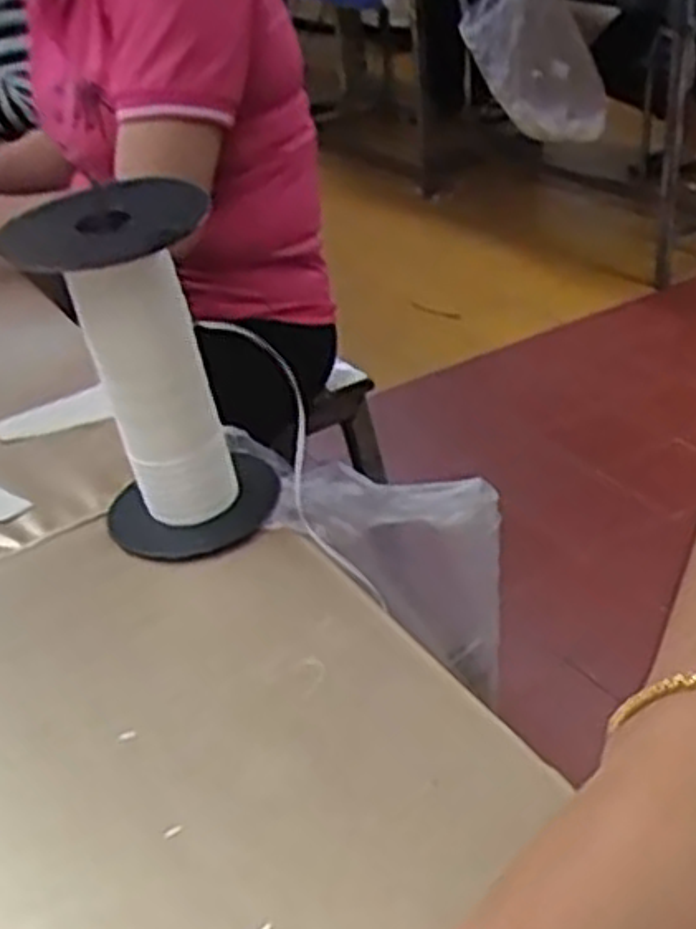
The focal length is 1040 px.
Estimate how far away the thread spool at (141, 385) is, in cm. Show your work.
Edge pixels: (82, 189), (227, 550)
Physical size ≈ 20.0 cm
Size in the image = √((227 − 82)² + (550 − 189)²) = 389 px
Depth = focal length × physical size ÷ size in the image = 1040 × 20.0 ÷ 389 = 53.5 cm
